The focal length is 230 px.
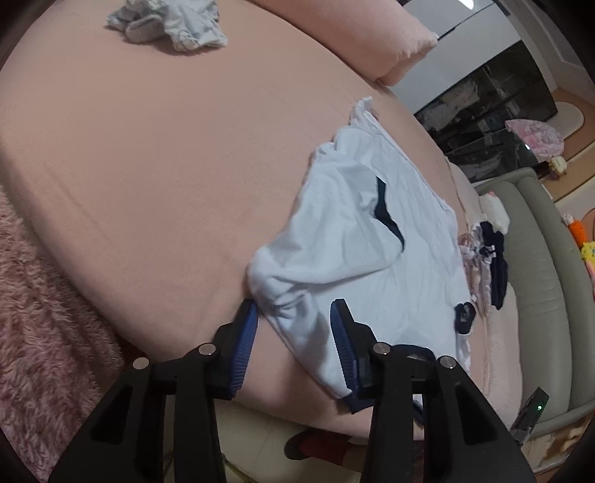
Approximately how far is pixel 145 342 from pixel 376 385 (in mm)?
107

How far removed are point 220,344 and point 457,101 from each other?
7.759 feet

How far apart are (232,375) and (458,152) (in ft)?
8.282

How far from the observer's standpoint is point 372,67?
2.025 ft

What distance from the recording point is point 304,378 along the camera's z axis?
128 millimetres

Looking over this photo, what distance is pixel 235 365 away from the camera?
7.4 centimetres

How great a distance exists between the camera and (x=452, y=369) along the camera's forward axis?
59 millimetres

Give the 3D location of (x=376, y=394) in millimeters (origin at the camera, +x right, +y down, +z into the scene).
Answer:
(29, 51, 64)

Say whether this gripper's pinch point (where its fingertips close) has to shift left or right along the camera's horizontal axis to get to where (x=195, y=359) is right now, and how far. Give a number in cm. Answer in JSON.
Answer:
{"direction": "left", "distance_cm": 3.4}

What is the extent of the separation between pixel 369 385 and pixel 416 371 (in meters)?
0.020

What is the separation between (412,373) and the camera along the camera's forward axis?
66mm

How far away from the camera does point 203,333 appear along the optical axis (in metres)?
0.105

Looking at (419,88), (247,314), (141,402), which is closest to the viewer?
(141,402)

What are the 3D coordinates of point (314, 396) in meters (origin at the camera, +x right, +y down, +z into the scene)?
(0.014, 0.097, 0.127)

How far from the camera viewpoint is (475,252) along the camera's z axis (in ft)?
1.266

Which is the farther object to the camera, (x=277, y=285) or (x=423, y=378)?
(x=277, y=285)

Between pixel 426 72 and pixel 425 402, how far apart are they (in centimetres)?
220.6

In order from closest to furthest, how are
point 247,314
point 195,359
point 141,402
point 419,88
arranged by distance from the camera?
1. point 141,402
2. point 195,359
3. point 247,314
4. point 419,88

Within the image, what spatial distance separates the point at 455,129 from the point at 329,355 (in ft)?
7.779

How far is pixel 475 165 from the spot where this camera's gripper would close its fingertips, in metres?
2.601

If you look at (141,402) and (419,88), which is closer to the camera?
(141,402)

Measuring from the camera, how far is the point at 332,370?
0.423 ft

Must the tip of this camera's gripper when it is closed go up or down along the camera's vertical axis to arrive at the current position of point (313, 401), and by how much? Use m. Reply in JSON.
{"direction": "down", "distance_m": 0.067}

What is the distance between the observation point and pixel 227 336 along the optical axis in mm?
87

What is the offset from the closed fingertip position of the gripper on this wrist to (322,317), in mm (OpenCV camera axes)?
(19, 10, 9)

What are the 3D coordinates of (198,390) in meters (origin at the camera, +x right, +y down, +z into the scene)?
(-0.029, 0.044, 0.056)
